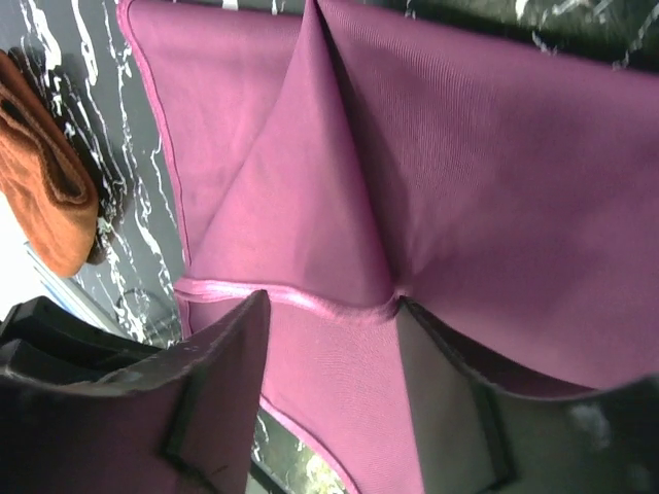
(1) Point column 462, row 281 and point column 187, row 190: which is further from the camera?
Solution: It would be point column 187, row 190.
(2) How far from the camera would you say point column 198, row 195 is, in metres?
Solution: I'd estimate 0.215 meters.
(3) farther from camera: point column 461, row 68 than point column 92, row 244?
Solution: No
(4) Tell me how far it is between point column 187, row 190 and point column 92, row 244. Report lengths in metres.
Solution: Close to 0.195 meters.
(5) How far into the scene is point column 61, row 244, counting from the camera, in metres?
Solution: Its depth is about 0.361 meters.
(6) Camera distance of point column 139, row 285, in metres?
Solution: It's about 0.343 meters away.
